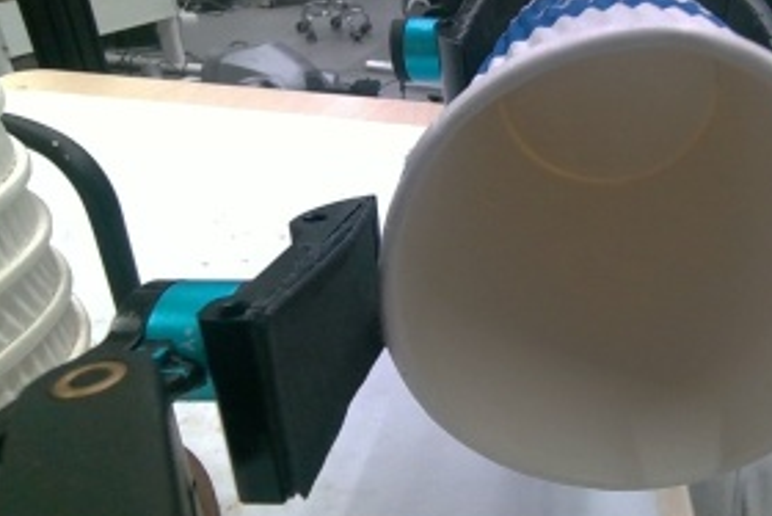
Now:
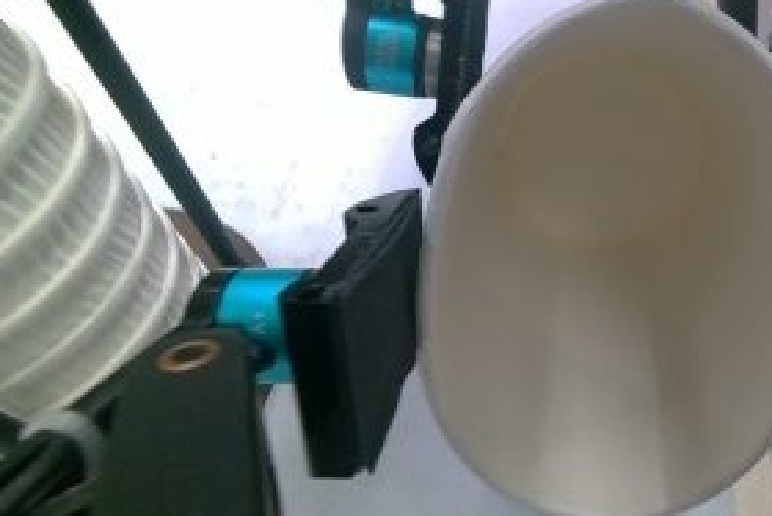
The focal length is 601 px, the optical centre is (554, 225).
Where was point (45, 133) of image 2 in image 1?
[57, 333]
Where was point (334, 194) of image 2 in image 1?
hidden
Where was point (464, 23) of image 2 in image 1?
moved
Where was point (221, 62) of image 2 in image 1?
hidden
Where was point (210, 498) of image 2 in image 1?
on the gripper
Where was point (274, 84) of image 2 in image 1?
hidden
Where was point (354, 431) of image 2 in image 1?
on the gripper
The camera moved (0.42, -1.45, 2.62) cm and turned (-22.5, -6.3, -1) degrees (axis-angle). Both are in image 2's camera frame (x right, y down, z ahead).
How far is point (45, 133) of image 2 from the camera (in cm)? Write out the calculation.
In image 1: (57, 333)
Lens distortion: small
Corrected for the turn = (57, 333) rotated by (22.5, 6.3, 1) degrees = (156, 87)
Shift in x = 156 - 45 = 111 px
Pixels from centre = 156 - 554 = -398 px
Depth = (focal length × move right - pixels from centre × move ahead) / shift = (601 × 0.42 - (-398) × 2.62) / 111 = (252.42 - (-1042.76)) / 111 = 1295.18 / 111 = 11.7 cm
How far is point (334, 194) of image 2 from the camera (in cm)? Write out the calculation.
In image 1: hidden, so can't triangulate
Estimated depth ≈ 22.7 cm
